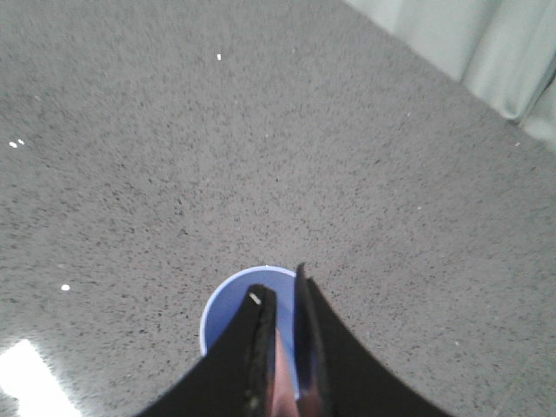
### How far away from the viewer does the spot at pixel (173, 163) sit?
Approximately 428 mm.

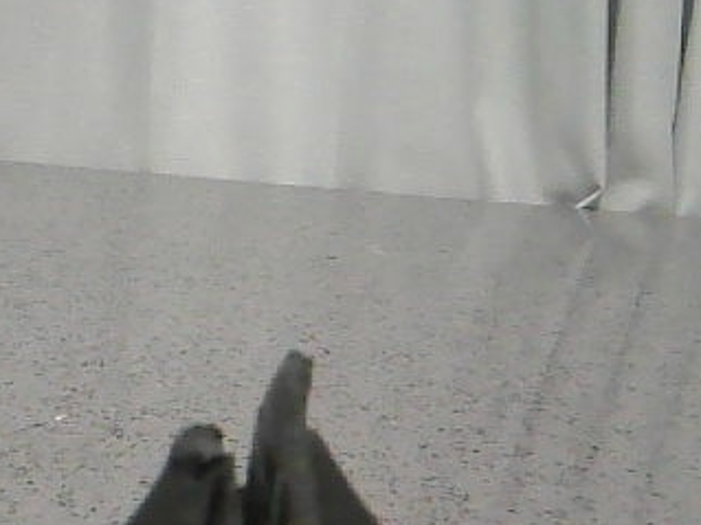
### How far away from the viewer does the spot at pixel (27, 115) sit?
Approximately 757 mm.

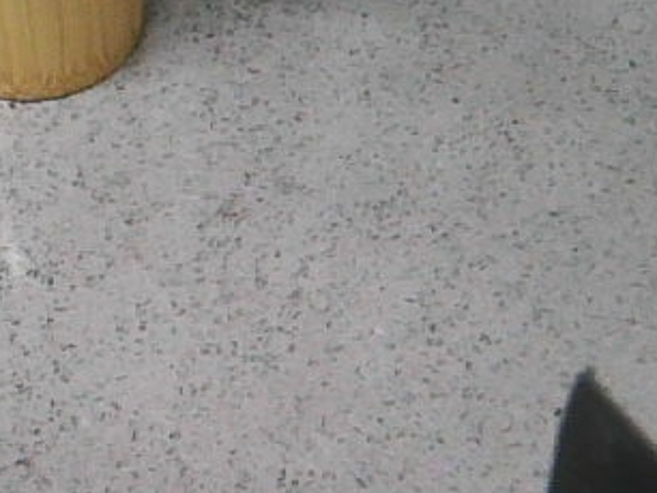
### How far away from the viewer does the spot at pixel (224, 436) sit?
Approximately 294 mm.

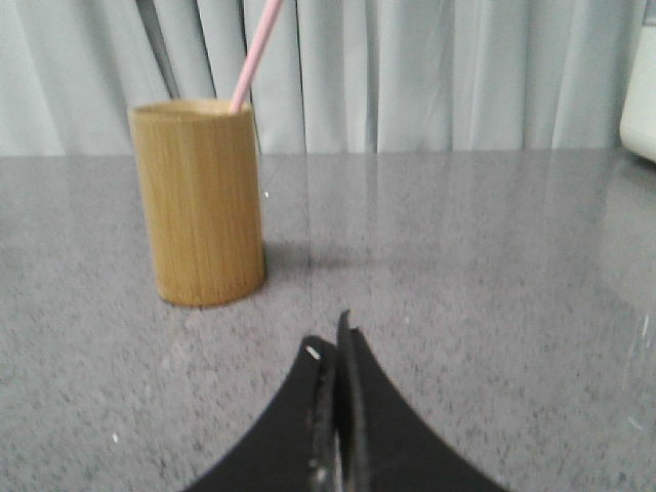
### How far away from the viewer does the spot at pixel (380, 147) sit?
Approximately 757 mm.

